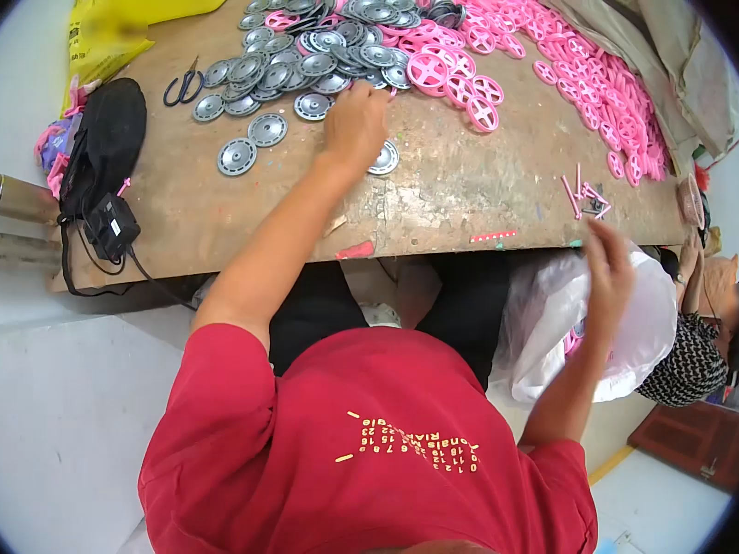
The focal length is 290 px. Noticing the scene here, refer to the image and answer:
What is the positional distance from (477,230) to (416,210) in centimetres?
9.5

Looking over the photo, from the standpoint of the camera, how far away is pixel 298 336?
481mm

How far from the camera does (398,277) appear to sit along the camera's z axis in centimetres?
109.7

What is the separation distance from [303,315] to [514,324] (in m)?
0.400

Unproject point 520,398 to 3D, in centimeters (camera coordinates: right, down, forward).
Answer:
(22.7, 17.9, 35.0)

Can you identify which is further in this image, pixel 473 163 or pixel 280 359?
pixel 280 359

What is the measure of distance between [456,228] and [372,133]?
0.579 feet

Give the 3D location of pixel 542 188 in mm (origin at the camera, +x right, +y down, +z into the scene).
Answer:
(297, -150, 402)

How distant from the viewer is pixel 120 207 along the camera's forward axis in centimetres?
29.2

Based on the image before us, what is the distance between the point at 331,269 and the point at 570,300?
0.415 meters

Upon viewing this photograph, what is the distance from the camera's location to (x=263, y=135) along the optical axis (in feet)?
1.128

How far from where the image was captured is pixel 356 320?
1.745ft

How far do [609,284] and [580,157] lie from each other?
0.385 metres

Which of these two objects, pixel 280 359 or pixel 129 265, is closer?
pixel 129 265

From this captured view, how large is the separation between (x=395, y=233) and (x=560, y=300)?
0.819ft

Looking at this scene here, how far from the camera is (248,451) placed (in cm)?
14.8

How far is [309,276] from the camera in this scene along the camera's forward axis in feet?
1.696

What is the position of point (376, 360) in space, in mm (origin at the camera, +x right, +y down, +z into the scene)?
(9, 105, 345)

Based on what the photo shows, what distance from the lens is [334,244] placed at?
354 mm

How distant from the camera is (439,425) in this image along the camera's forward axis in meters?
0.250
